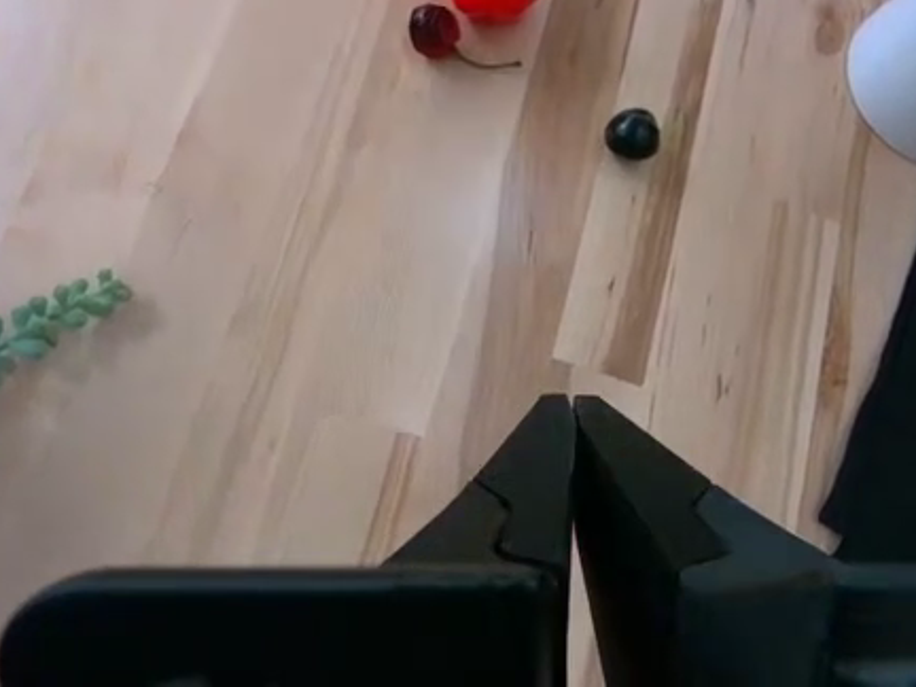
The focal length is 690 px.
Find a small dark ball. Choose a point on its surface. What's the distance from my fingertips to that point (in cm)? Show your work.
Where the fingertips would meet: pixel (583, 431), depth ≈ 11.0 cm
Small dark ball: pixel (630, 132), depth ≈ 31.5 cm
Ahead = object depth - fingertip depth = 31.5 - 11.0 = 20.5 cm
Right of the fingertips ≈ 4.1 cm
Down from the fingertips ≈ -10.1 cm
Straight-line distance = √(ahead² + right² + down²) = √(20.5² + 4.1² + (-10.1)²) = 23.2 cm
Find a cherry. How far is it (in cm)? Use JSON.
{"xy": [433, 26], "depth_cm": 30.3}
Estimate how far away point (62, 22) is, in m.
0.282
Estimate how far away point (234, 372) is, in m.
0.272
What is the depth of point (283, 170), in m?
0.292
